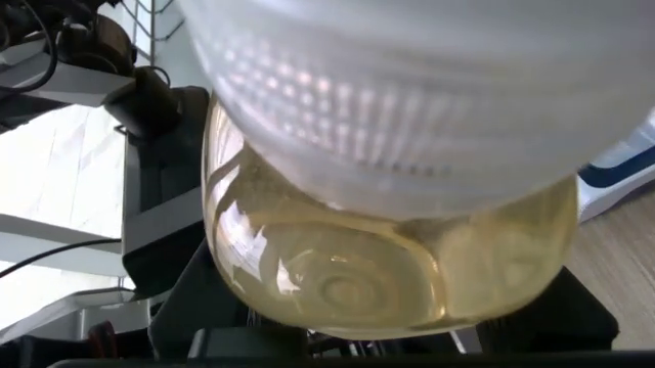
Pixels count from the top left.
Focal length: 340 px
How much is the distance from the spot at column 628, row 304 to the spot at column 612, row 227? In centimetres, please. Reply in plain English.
Around 6.2 cm, point to point.
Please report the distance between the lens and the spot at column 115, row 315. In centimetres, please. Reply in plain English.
Looks like 32.3 cm.
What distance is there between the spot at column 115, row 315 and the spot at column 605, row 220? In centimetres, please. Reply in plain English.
They're about 46.0 cm apart.
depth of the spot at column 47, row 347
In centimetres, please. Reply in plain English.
Estimated at 26.6 cm.
